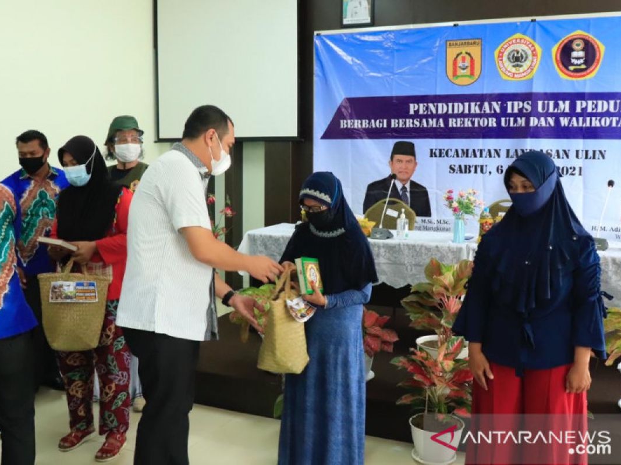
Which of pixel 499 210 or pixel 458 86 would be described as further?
pixel 458 86

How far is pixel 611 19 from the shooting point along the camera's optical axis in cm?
485

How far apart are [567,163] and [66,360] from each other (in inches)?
164

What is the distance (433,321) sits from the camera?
2.97 m

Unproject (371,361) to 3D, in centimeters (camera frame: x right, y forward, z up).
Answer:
(32, 320, -68)

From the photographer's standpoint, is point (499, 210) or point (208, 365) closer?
point (208, 365)

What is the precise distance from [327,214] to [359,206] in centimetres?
354

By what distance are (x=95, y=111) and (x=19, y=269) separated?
2.49 m

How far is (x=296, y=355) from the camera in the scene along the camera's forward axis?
7.16 ft

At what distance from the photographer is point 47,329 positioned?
2.57 m

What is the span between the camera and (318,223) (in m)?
2.29

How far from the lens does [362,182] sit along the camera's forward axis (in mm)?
5679

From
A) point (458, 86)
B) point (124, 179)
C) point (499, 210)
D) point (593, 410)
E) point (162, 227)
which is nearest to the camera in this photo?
point (162, 227)

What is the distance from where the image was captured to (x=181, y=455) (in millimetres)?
2068

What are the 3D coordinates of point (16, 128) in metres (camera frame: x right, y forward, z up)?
(-2.12, 4.32, 0.75)

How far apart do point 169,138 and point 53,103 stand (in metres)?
1.50

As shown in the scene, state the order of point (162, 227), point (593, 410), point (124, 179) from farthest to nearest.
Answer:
point (124, 179)
point (593, 410)
point (162, 227)

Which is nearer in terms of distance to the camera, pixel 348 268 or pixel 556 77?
pixel 348 268

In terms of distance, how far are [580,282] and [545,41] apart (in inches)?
149

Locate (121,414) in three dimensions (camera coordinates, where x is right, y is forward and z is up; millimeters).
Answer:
(-888, 2833, -856)

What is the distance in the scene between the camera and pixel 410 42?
17.7ft

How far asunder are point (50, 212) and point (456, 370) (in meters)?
2.11

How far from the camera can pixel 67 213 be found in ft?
9.05
